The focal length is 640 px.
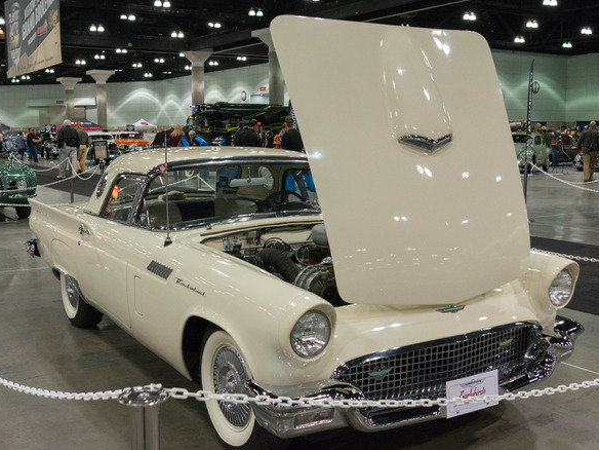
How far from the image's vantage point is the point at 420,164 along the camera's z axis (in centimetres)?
338

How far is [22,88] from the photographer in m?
55.5

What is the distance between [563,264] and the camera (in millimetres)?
3533

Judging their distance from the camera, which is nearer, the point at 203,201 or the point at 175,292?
the point at 175,292

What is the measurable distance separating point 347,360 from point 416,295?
518 millimetres

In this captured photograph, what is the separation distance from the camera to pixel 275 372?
267 centimetres

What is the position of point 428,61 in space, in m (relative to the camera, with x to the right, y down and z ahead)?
(0.73, -0.93, 3.67)

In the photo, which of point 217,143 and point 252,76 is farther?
point 252,76

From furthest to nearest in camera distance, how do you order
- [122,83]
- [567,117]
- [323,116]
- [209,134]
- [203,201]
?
[122,83]
[567,117]
[209,134]
[203,201]
[323,116]

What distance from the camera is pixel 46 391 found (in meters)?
2.71

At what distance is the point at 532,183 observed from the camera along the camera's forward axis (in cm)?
1897

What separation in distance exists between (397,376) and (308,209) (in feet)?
6.33

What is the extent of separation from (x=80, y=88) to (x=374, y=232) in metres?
56.5

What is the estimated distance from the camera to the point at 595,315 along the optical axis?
17.9 ft

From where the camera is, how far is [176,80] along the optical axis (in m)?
50.2

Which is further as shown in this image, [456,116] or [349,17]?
[349,17]

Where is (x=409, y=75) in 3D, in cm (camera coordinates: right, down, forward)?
(60, -82, 353)

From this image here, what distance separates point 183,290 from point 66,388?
130 cm

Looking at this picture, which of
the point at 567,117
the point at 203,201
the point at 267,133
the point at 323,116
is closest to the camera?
the point at 323,116

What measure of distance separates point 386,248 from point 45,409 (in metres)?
2.17

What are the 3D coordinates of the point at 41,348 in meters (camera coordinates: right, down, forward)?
(-1.88, 0.90, 4.69)

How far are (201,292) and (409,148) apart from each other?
1.31 m

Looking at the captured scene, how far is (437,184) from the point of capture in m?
3.38
